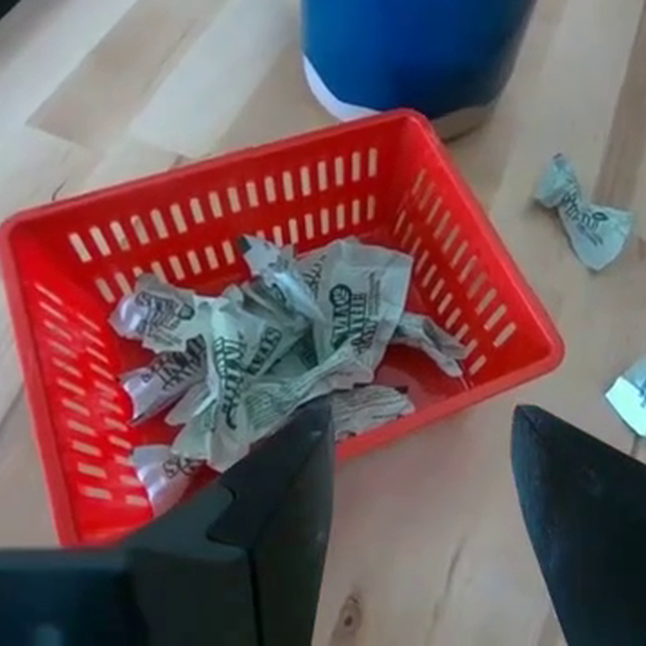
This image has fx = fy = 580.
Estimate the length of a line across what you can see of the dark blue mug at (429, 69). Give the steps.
Real size ~ 9.5 cm
Edges: (305, 69), (512, 69)
Size in the image = 512 - 305 = 207 px
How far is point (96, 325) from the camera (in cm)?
21.9
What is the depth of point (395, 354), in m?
0.232
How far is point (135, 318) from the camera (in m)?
0.210
